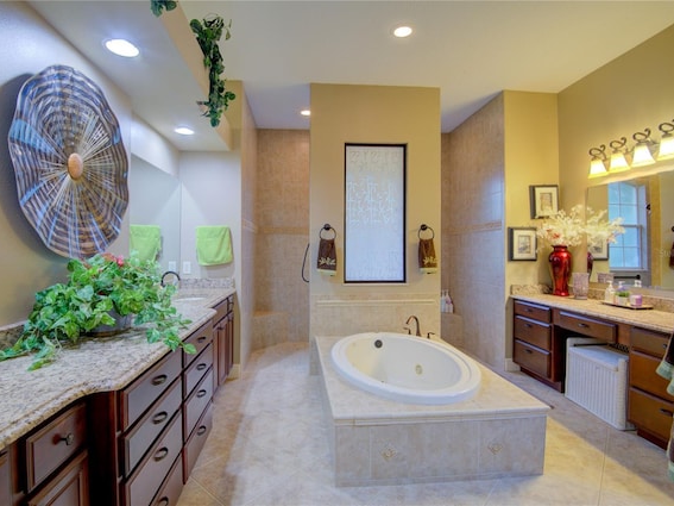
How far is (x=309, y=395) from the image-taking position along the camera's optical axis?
9.17ft

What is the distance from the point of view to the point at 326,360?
2.53 meters

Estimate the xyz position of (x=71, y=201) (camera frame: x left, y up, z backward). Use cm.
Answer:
(125, 24, -141)

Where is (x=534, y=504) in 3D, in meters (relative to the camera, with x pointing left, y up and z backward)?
(-1.00, -1.29, -1.67)

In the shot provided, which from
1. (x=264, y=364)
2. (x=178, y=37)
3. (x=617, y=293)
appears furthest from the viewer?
(x=264, y=364)

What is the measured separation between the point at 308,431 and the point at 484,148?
3.60 m

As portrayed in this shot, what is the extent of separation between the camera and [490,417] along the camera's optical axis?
1.80m

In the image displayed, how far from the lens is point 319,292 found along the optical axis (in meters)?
3.28

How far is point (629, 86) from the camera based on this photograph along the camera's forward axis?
114 inches

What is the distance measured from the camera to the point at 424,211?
3.38 m

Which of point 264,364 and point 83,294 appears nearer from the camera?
point 83,294

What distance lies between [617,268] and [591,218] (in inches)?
20.5

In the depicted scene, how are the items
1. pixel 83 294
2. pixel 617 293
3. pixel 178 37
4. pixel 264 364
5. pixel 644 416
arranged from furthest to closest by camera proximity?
pixel 264 364 > pixel 617 293 > pixel 644 416 > pixel 178 37 > pixel 83 294

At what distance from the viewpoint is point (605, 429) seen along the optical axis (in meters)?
2.41

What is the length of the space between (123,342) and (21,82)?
1137mm

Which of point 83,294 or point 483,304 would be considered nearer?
point 83,294

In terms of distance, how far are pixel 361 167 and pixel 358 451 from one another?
8.48 feet

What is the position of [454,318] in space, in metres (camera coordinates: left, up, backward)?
(-1.57, -0.88, -4.33)

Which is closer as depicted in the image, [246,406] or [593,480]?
[593,480]

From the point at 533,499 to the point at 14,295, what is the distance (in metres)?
2.61

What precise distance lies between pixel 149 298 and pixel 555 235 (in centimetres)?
361

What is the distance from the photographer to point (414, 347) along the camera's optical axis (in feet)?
9.21

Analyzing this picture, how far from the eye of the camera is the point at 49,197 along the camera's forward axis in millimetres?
1280
